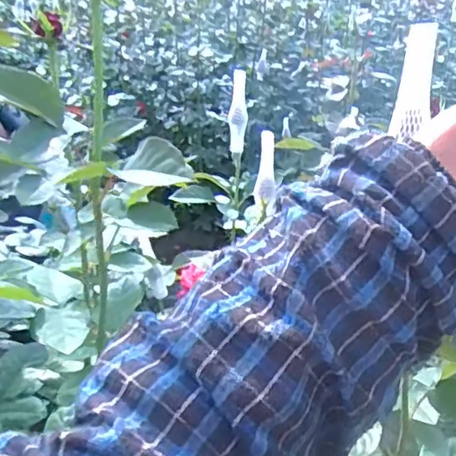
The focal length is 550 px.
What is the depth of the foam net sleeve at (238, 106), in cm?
71.5
